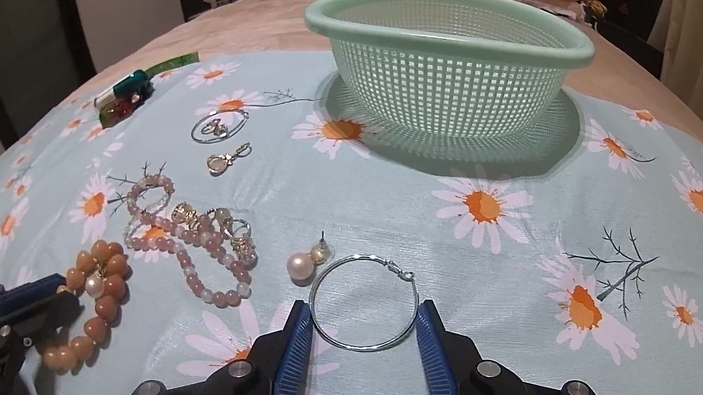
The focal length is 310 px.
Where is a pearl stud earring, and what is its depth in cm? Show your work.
Pixel: (302, 265)
Endpoints: (290, 277), (325, 241)
Size in pixels = √((325 - 290)² + (277 - 241)²) = 50 px
True size ≈ 2.3 cm
Distance from the camera = focal length · true size / size in pixels = 310 · 2.3 / 50 = 14.3 cm
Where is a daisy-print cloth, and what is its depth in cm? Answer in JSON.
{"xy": [605, 256], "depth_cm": 12.7}
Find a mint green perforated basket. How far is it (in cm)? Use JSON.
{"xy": [443, 62], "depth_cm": 12.5}
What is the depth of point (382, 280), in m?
0.13
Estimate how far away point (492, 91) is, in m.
0.14
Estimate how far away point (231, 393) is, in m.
0.07
